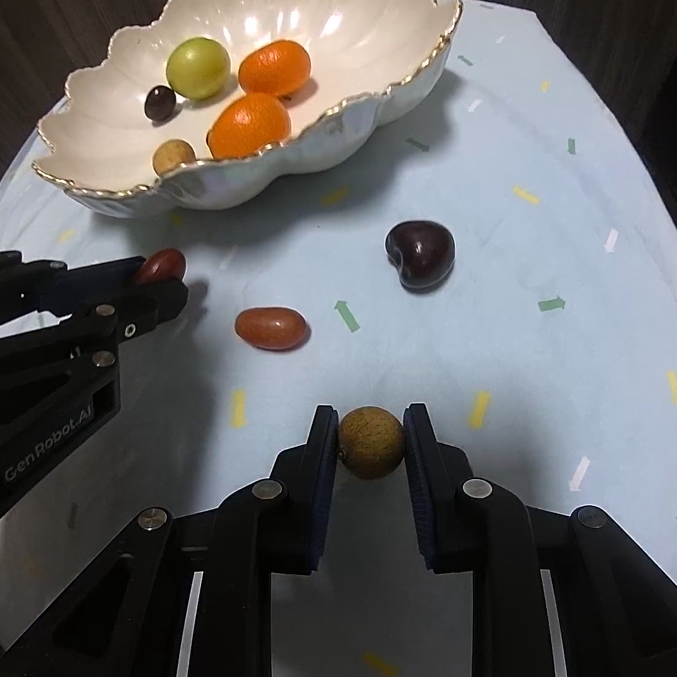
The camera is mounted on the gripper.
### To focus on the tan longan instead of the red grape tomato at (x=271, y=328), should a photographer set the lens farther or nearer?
nearer

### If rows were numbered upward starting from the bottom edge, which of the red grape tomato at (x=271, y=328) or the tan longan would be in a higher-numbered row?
the red grape tomato

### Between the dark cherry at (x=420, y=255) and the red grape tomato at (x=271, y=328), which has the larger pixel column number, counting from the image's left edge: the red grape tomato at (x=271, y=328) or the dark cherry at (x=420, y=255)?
the dark cherry

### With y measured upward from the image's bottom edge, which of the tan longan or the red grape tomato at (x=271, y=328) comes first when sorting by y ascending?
the tan longan

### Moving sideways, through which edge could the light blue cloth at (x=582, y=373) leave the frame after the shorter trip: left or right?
right

